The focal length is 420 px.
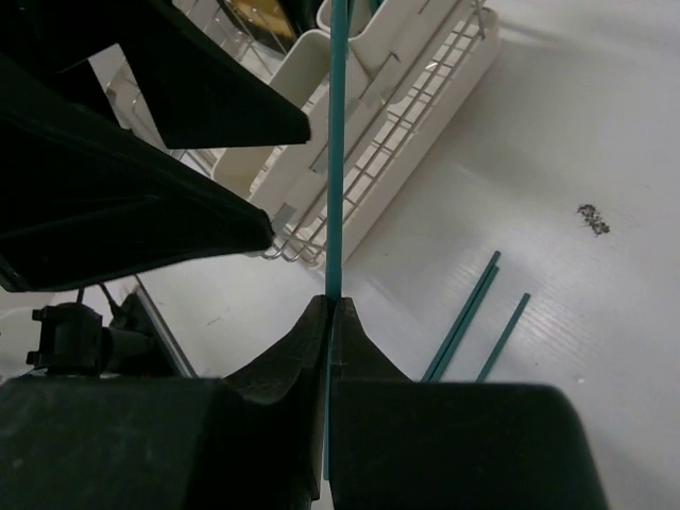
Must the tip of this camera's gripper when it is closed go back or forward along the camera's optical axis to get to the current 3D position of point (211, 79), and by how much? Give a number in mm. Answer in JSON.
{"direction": "forward", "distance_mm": 32}

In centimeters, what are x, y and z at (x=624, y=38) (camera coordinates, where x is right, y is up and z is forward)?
(23.0, 17.9, 34.5)

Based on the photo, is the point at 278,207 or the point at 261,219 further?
the point at 278,207

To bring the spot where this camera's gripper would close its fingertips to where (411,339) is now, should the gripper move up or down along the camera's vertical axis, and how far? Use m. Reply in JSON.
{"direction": "down", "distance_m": 0.060}

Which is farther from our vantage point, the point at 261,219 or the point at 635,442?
the point at 635,442

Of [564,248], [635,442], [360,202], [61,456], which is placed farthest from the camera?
[360,202]

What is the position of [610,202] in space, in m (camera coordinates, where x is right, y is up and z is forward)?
(0.202, 0.038, 0.320)

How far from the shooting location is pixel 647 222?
303 mm

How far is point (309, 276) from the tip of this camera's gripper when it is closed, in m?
0.312

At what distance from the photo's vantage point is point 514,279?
343 millimetres

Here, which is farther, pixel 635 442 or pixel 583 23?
pixel 583 23

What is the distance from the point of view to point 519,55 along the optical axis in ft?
1.288

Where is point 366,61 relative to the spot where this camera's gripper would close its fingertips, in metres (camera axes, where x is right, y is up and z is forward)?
(0.017, 0.149, 0.133)

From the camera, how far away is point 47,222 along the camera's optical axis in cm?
12.4

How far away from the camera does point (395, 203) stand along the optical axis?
1.393 feet

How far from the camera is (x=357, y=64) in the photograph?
0.279 metres

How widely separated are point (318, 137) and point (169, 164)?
0.571 ft

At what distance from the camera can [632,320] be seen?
0.293m

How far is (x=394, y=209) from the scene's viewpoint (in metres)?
0.423

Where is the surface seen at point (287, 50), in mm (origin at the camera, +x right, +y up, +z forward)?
(-72, 234, 481)

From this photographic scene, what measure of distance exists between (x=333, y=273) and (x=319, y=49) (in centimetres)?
20.6

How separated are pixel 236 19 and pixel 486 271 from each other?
17.92 inches

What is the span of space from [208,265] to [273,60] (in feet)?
0.938

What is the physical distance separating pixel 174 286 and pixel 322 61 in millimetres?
413

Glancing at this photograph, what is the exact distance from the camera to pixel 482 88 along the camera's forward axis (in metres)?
0.404

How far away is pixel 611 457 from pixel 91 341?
0.516 meters

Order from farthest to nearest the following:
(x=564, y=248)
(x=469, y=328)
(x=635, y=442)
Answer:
(x=469, y=328)
(x=564, y=248)
(x=635, y=442)
